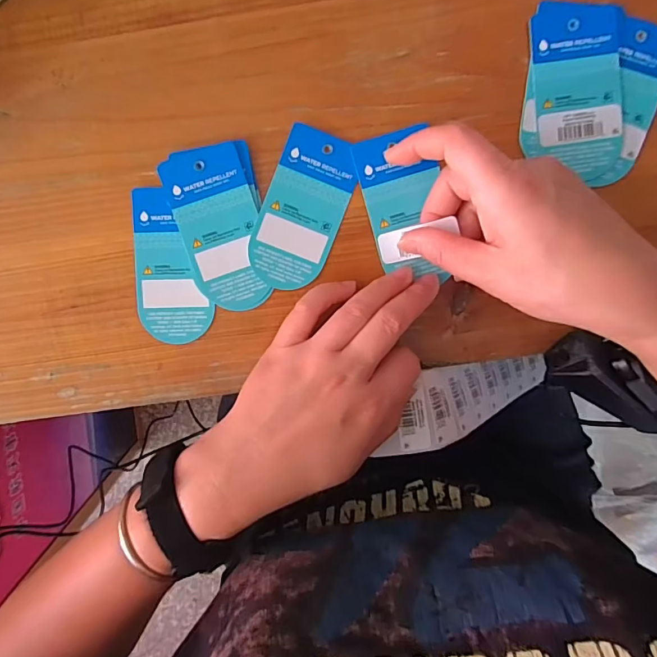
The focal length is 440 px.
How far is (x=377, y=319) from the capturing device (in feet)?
0.78

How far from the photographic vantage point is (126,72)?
230 millimetres

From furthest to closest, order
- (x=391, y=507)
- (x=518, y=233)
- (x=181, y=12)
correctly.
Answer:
(x=391, y=507)
(x=181, y=12)
(x=518, y=233)

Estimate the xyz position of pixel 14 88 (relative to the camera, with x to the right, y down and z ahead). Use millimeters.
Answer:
(-185, -142, 226)

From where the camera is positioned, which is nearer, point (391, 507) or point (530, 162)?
point (530, 162)

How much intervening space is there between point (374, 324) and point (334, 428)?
57 mm

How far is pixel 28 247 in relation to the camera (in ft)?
0.80

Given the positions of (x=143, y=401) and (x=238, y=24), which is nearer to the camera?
(x=238, y=24)

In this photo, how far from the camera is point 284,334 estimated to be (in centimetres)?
24.8

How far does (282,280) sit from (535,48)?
0.637ft

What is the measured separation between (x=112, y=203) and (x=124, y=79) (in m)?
0.07

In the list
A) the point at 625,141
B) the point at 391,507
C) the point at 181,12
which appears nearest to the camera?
the point at 181,12

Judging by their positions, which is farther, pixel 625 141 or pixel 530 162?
pixel 625 141

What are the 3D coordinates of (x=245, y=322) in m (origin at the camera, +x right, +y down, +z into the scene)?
(-0.053, -0.005, 0.266)

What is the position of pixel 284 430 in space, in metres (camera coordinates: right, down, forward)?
(-0.025, 0.050, 0.230)

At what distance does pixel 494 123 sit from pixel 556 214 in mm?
92

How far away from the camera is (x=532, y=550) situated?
227 millimetres

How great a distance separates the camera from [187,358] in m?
0.27

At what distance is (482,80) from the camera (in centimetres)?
25.3

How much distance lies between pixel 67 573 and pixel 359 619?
16.2 cm

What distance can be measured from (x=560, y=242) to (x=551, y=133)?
0.338 ft

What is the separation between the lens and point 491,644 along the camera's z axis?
207 millimetres

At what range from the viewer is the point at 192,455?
0.24 m
